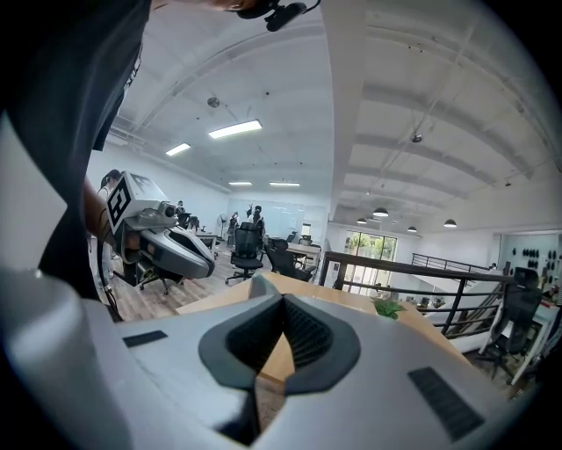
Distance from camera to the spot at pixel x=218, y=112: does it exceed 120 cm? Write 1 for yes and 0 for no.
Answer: 1
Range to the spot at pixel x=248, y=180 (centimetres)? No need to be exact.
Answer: approximately 615 cm
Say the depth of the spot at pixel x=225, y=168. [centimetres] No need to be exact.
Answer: approximately 577 cm
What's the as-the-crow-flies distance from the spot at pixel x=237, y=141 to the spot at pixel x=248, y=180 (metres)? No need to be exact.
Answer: approximately 2.41 m
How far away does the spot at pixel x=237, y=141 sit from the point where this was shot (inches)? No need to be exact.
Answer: approximately 150 in
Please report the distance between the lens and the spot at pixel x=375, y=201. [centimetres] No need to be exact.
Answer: approximately 548 cm
